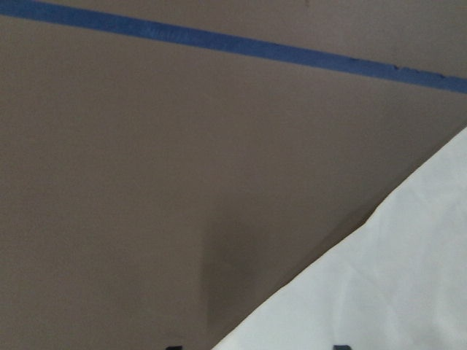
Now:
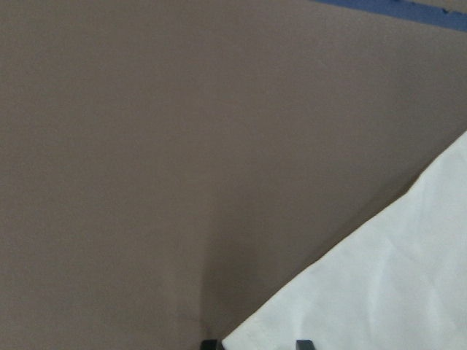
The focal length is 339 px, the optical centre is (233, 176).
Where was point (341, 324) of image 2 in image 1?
[309, 340]
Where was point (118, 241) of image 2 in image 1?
[115, 268]
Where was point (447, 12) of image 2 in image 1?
[398, 68]
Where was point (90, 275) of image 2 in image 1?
[90, 298]
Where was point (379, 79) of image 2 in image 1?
[340, 126]
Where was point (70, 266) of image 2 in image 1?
[73, 290]
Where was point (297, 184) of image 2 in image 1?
[269, 216]
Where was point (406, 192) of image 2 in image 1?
[364, 223]
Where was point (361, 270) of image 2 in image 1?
[326, 292]
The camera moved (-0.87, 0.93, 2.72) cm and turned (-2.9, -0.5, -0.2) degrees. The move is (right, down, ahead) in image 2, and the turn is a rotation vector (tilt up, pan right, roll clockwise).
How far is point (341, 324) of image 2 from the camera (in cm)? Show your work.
Same point in image 1: (309, 340)
Lens distortion: small
Without the rotation = (309, 340) rotated by (2.9, 0.5, 0.2) degrees = (310, 320)
Shift in x = 310 - 341 = -31 px
Pixels from centre = 310 - 233 = 77 px
Depth = (focal length · move right - pixels from centre · move ahead) / shift = (339 · (-0.87) - 77 · 2.72) / (-31) = (-294.93 - 209.44) / (-31) = -504.37 / (-31) = 16.3 cm
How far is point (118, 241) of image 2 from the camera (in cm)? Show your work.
Same point in image 1: (115, 268)
Lens distortion: small
Without the rotation = (115, 268) rotated by (2.9, 0.5, 0.2) degrees = (119, 249)
Shift in y = 249 - 241 = 8 px, too small to triangulate
Depth ≈ 14.8 cm
